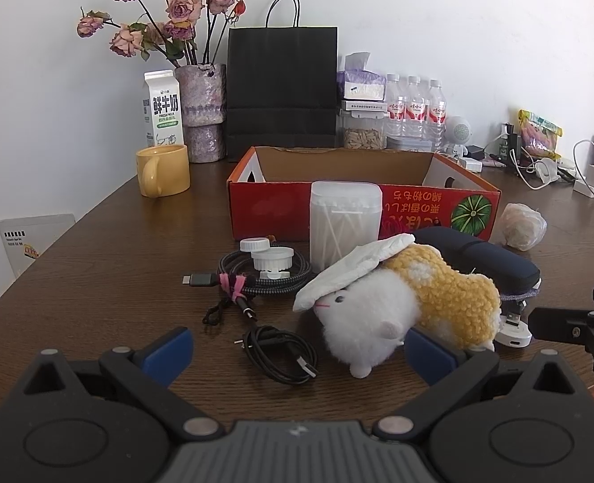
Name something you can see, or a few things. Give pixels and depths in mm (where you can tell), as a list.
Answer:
- black paper bag [282, 84]: 701 mm
- braided cable [272, 289]
- brown table [101, 271]: 324 mm
- yellow mug [162, 171]: 520 mm
- white tissue [355, 269]: 231 mm
- coiled black cable [280, 351]

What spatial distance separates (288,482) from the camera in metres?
0.043

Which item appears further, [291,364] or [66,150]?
[66,150]

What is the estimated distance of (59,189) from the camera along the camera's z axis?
2.852 feet

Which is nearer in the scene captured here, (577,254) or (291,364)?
(291,364)

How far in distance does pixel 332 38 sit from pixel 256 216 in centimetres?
53.0

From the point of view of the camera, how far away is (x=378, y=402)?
0.621 ft

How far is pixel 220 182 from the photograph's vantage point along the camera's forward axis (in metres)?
0.616

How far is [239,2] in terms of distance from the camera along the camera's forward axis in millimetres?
525

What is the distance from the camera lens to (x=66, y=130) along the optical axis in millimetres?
791

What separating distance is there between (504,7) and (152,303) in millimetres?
1164

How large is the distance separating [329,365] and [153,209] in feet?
1.285

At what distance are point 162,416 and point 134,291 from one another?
266 millimetres

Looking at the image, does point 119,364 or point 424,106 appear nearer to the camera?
point 119,364

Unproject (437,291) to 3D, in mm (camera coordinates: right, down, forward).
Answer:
(97, 34, 214)

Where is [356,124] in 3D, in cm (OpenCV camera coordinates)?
(14.0, -27.7, 74.4)

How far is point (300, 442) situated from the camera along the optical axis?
0.053m

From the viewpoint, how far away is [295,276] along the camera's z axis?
0.292 meters
